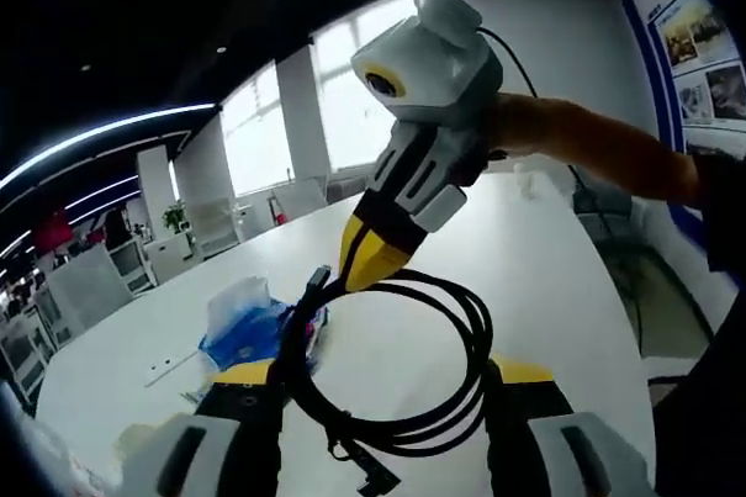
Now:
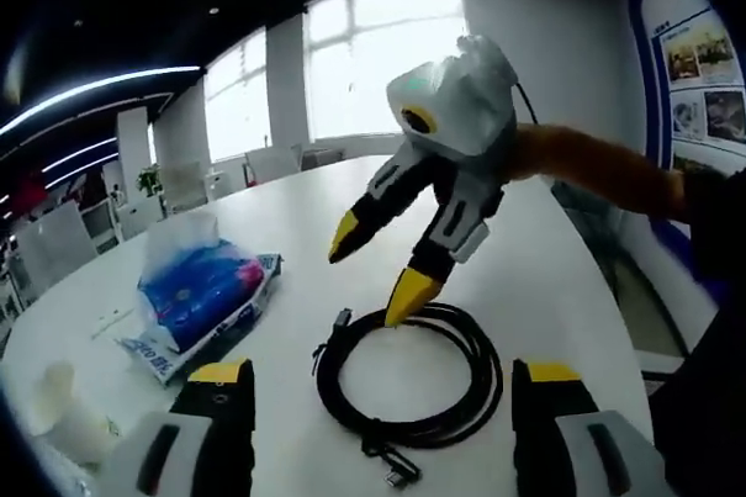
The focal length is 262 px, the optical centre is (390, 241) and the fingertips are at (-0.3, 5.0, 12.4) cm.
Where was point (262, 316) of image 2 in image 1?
[316, 366]
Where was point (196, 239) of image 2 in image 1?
[251, 301]
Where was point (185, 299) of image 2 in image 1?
[246, 356]
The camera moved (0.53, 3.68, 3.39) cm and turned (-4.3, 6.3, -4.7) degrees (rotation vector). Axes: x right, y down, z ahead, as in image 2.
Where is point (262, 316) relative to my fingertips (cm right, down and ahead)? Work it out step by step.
Same point in image 1: (316, 366)
Lens distortion: too large to triangulate
Estimated depth ≈ 23.5 cm
Right of the camera ≈ -13.0 cm
Down from the camera ≈ 7.6 cm
From the fingertips = (right, down, depth) − fingertips = (-13.0, 7.6, 23.5) − (-0.3, 5.0, 12.4) = (-12.7, 2.6, 11.1) cm
Between the fingers? no
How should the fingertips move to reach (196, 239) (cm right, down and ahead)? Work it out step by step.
Same point in image 1: (251, 301)
Lens distortion: too large to triangulate
Estimated depth ≈ 21.5 cm
Right of the camera ≈ -19.9 cm
Down from the camera ≈ -0.2 cm
From the fingertips = (right, down, depth) − fingertips = (-19.9, -0.2, 21.5) − (-0.3, 5.0, 12.4) = (-19.6, -5.2, 9.1) cm
Between the fingers? no
